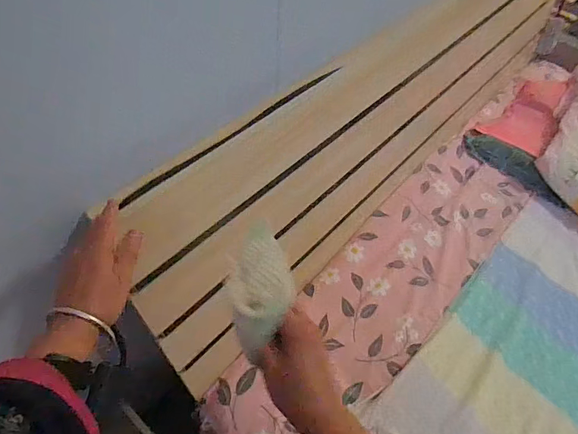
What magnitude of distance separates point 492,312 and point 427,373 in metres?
0.21

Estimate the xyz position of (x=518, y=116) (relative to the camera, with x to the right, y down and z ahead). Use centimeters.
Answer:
(69.2, -30.5, 122.0)

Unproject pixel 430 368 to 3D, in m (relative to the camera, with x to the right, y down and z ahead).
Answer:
(0.285, 0.303, 0.836)

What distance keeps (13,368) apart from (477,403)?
0.79 meters

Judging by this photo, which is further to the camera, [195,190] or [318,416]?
[195,190]

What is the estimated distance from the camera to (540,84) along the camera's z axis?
128.1 cm

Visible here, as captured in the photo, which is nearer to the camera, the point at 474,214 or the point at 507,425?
the point at 507,425

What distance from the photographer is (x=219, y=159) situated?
589 mm

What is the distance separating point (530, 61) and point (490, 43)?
409 mm

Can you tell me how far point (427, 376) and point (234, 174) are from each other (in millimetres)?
563

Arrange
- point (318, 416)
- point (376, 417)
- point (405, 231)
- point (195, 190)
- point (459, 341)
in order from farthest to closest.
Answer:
point (405, 231)
point (459, 341)
point (376, 417)
point (195, 190)
point (318, 416)

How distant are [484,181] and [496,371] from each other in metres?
0.51

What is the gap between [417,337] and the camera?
86.8 cm

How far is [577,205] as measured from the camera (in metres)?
1.03

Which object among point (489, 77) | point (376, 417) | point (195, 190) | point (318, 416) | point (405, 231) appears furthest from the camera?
point (489, 77)

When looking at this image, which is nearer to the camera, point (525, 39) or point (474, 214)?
point (474, 214)

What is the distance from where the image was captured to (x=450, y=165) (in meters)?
1.14

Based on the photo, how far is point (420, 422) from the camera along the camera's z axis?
30.55 inches

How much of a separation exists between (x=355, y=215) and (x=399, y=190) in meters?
0.15

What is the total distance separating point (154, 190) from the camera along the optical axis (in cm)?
54.2

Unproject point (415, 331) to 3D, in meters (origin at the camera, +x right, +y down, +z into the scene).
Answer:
(0.268, 0.239, 0.875)

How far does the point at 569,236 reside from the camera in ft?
3.37

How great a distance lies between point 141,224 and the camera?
53.7cm
